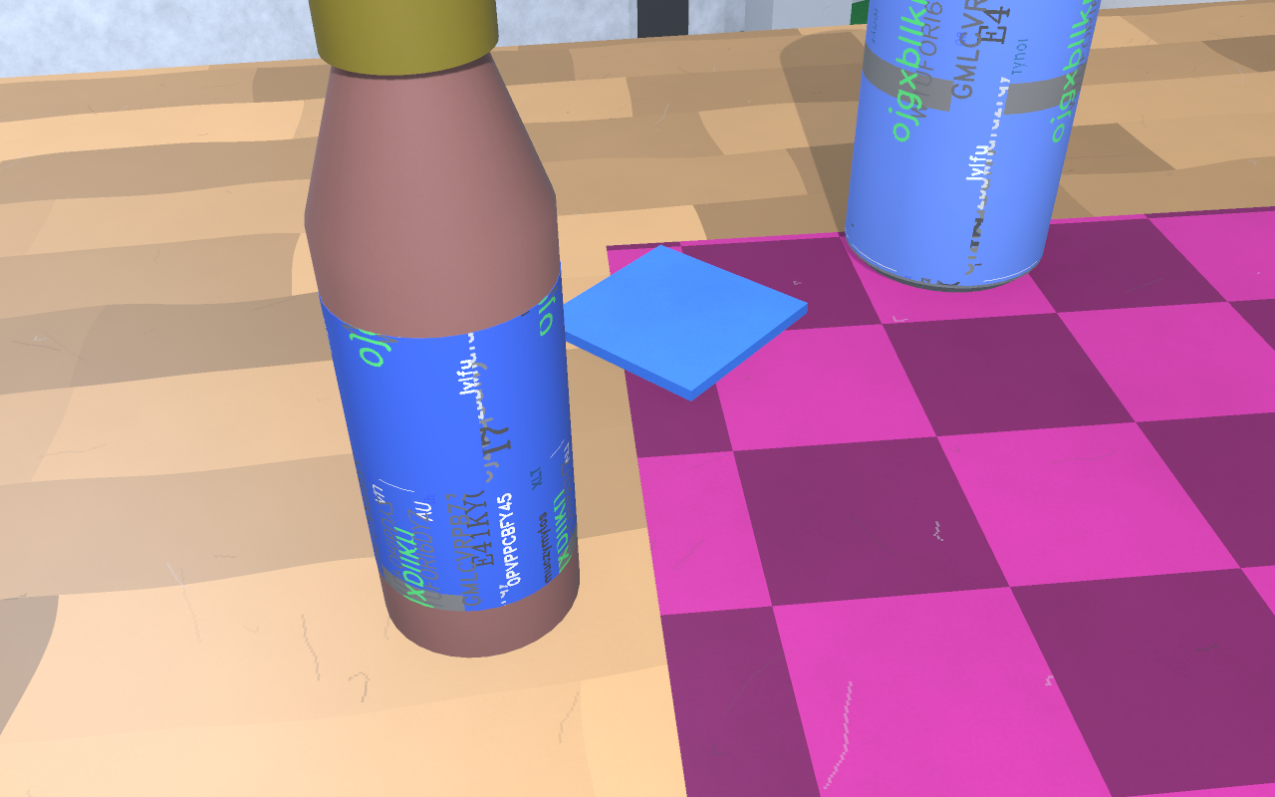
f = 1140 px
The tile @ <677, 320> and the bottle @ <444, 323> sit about 6.3 inches from each other.
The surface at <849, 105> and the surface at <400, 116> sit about 13.5 inches from each other.
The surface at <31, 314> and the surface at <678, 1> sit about 80.3 inches from each other.
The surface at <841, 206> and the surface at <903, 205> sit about 2.6 inches from each other.
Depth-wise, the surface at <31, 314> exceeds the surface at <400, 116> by 7.2 inches.
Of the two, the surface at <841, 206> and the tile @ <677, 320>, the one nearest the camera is the tile @ <677, 320>.
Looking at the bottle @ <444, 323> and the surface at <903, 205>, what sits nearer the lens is the bottle @ <444, 323>.
